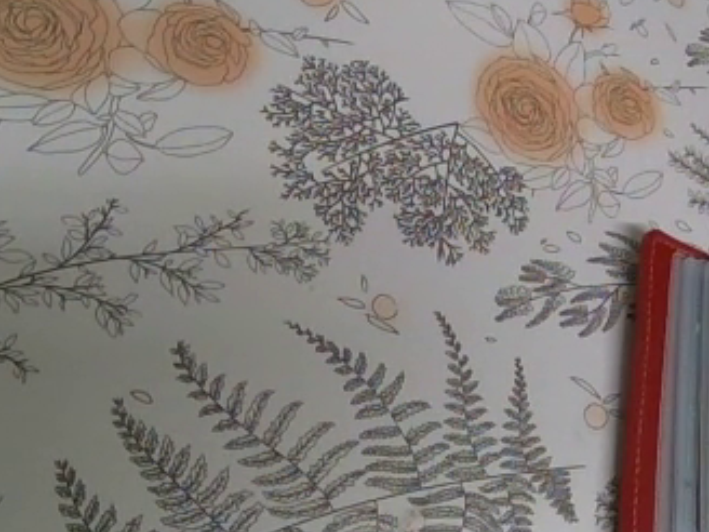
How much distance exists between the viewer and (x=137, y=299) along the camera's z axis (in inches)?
8.54

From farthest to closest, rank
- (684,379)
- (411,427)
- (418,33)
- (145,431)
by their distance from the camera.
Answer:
(418,33) > (684,379) > (411,427) > (145,431)

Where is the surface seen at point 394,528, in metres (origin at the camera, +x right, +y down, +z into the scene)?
(0.011, 0.068, 0.218)

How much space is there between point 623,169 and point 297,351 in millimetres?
135

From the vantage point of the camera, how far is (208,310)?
22.2 centimetres

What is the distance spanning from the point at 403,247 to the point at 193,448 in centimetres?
8.1

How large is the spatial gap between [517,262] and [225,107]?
97 millimetres

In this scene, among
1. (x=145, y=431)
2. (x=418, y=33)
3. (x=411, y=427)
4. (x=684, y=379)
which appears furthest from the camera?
(x=418, y=33)

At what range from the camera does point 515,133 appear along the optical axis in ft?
0.896

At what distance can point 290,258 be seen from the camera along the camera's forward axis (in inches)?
9.19

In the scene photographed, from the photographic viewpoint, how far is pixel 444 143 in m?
0.263

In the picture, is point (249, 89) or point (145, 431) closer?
point (145, 431)

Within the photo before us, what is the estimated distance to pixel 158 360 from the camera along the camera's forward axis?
0.701ft

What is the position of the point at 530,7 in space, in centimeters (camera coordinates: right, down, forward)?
(6.2, -9.2, 29.4)

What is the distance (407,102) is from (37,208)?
0.110 meters

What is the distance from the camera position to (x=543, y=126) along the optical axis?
27.8 centimetres

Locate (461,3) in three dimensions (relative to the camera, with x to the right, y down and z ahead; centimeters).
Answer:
(3.6, -8.9, 28.4)

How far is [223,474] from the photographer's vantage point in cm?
20.9

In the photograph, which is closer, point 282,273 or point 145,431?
point 145,431

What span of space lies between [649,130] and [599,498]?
134mm

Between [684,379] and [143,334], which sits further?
[684,379]

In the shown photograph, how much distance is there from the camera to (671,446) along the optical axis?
24.4 centimetres

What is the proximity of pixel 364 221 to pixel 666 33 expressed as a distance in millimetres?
157
